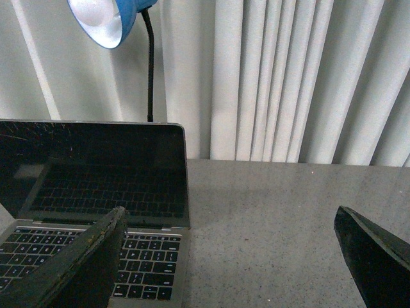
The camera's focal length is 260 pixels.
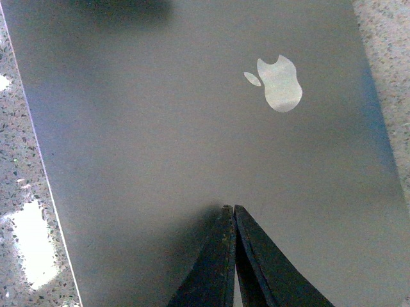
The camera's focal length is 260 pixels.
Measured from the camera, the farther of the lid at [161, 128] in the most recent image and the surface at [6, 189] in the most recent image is the surface at [6, 189] in the most recent image.
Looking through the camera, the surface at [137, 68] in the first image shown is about 21.2 inches away.
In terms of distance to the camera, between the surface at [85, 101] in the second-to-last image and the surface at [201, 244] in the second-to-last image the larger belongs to the surface at [85, 101] in the second-to-last image.
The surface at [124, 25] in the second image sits 3.7 inches from the camera.
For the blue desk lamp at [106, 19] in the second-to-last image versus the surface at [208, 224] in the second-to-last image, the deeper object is the surface at [208, 224] in the second-to-last image.
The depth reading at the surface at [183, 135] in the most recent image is 3.9 inches.
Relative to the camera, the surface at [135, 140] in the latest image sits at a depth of 3.6 inches.
